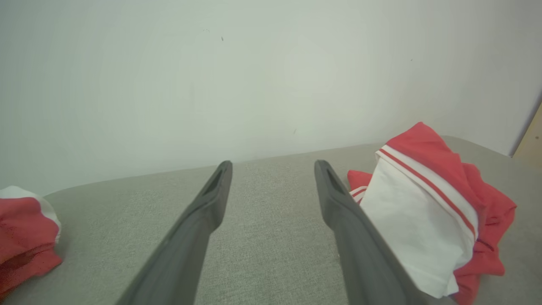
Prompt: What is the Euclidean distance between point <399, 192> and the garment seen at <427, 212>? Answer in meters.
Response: 0.027 meters

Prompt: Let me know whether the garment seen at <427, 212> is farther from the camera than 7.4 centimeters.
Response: yes

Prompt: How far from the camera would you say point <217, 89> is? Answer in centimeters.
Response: 50.9 centimeters

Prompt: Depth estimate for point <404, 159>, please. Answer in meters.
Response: 0.209 meters

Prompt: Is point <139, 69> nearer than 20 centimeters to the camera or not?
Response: no

